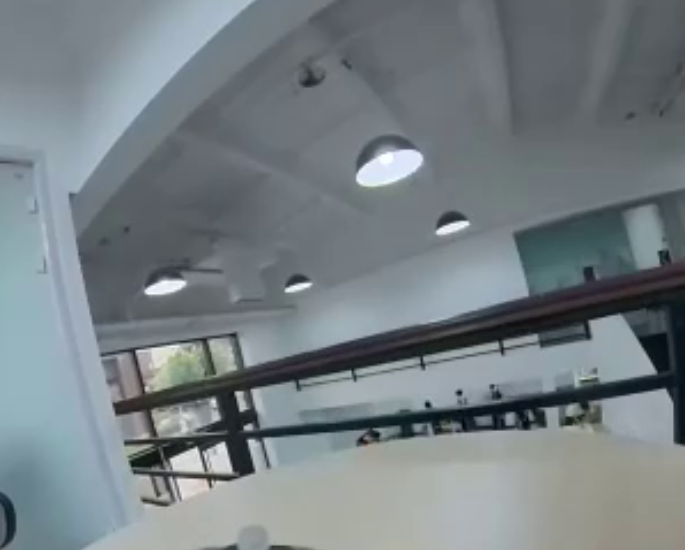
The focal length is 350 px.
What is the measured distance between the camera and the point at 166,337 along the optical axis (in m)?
5.487

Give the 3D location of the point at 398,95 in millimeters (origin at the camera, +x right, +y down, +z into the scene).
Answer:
(726, -2210, 4380)

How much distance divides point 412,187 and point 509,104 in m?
2.275

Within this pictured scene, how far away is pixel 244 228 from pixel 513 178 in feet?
15.408

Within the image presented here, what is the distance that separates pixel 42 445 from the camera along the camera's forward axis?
3.436 ft

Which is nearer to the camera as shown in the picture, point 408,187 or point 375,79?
point 375,79

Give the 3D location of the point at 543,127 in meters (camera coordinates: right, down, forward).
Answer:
(3.408, -2.611, 5.842)

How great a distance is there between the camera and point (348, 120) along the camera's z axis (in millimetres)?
4527

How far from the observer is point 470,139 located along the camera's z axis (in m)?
5.749

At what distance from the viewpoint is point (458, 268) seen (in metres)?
6.770

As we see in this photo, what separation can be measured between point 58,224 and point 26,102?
32.67 inches

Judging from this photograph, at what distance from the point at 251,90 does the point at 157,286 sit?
7.770 feet

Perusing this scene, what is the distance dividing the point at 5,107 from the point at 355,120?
3.806 meters

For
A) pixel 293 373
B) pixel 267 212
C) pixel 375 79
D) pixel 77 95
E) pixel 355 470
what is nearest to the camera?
pixel 355 470

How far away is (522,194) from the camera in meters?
6.156

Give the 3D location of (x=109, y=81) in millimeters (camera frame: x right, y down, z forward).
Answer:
(-1134, -1100, 1569)

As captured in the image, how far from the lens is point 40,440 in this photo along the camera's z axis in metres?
1.048

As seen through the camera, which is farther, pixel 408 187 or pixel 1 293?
pixel 408 187

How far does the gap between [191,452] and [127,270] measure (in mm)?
3265

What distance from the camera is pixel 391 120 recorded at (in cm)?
463.3

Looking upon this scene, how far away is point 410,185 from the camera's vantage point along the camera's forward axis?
6743mm

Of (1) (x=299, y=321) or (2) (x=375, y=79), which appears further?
(1) (x=299, y=321)

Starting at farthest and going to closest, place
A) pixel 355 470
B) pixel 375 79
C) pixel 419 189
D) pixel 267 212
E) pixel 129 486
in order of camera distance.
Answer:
pixel 419 189 → pixel 267 212 → pixel 375 79 → pixel 129 486 → pixel 355 470
